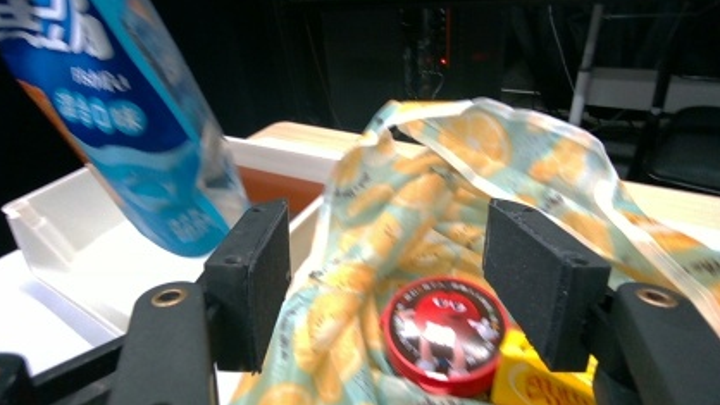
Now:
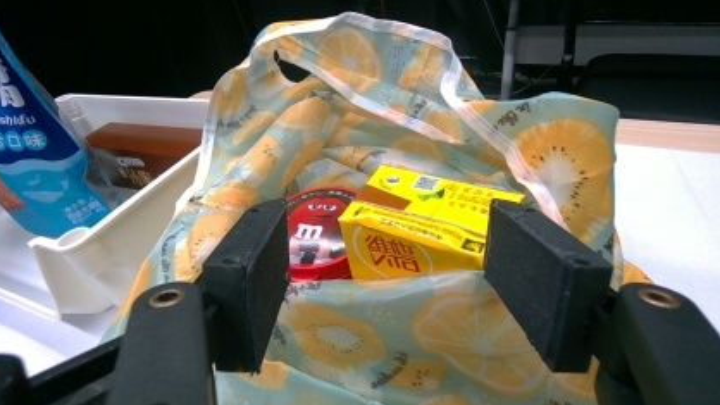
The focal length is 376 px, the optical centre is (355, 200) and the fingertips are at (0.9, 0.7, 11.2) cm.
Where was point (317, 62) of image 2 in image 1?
[439, 140]
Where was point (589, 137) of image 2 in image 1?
out of view
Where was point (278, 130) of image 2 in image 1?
[397, 208]
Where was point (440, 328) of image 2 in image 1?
out of view
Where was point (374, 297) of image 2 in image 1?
out of view
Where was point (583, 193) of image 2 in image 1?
out of view
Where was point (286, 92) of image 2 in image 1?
[402, 164]
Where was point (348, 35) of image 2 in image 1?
[478, 119]
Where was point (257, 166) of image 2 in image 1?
[378, 247]
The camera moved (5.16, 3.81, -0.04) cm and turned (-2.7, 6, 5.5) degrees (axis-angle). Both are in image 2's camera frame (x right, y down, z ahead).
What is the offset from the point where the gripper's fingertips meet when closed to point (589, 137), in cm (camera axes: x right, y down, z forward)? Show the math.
Same point in image 1: out of view, so can't triangulate
Estimated depth ≈ 14.0 cm
Right of the camera = (x - centre x) * depth / focal length = (589 - 355) * 14.0 / 376 = 8.7 cm
Down from the camera = (y - centre y) * depth / focal length = (137 - 200) * 14.0 / 376 = -2.3 cm
Offset = (right, down, depth) - fingertips = (8.7, -2.3, 14.0) - (0.9, 0.7, 11.2) = (7.8, -3.0, 2.8) cm
Between the fingers? no
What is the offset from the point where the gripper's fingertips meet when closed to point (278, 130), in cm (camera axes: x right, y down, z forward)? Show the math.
Same point in image 1: (397, 208)
Lens distortion: small
With the camera's turn undone = (397, 208) rotated by (2.7, -6, -5.5) degrees = (357, 188)
Parallax in x = 357 - 278 = 79 px
Pixels from centre = 357 - 355 = 2 px
Depth = (focal length * move right - pixels from centre * move ahead) / parallax = (376 * 5.16 - 2 * (-0.04)) / 79 = (1940.16 - (-0.08)) / 79 = 1940.24 / 79 = 24.6 cm
Right of the camera = (x - centre x) * depth / focal length = (278 - 355) * 24.6 / 376 = -5.0 cm
Down from the camera = (y - centre y) * depth / focal length = (130 - 200) * 24.6 / 376 = -4.6 cm
Offset = (right, down, depth) - fingertips = (-5.0, -4.6, 24.6) - (0.9, 0.7, 11.2) = (-5.9, -5.3, 13.4) cm
Between the fingers? no
